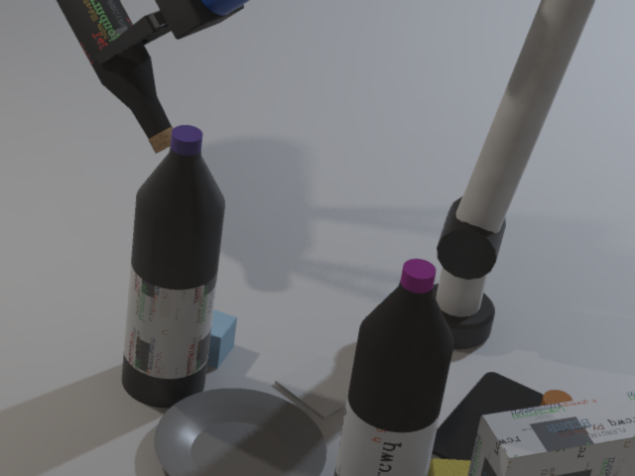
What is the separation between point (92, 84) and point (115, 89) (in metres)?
0.444

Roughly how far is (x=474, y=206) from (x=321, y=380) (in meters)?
0.246

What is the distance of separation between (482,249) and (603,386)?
21.2 centimetres

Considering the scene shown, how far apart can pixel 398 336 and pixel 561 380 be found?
438 millimetres

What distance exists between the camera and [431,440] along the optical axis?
178.2 centimetres

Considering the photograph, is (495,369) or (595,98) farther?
(595,98)

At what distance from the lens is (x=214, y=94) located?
2.478 metres

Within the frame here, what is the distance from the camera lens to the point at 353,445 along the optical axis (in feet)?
5.839

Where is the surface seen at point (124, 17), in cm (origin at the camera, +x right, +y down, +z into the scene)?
(-20.5, -23.4, 202.5)

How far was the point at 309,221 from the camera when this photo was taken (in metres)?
2.273

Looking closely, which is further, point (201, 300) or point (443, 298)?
point (443, 298)

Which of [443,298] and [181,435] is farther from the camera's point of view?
[443,298]

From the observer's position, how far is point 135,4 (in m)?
2.644

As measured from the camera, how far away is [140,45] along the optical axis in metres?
2.028

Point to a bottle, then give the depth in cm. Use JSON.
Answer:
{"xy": [397, 381], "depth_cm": 171.4}

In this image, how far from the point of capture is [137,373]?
195.6cm

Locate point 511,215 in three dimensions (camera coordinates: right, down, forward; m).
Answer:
(0.238, -0.027, 2.335)

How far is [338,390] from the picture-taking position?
2.020 meters
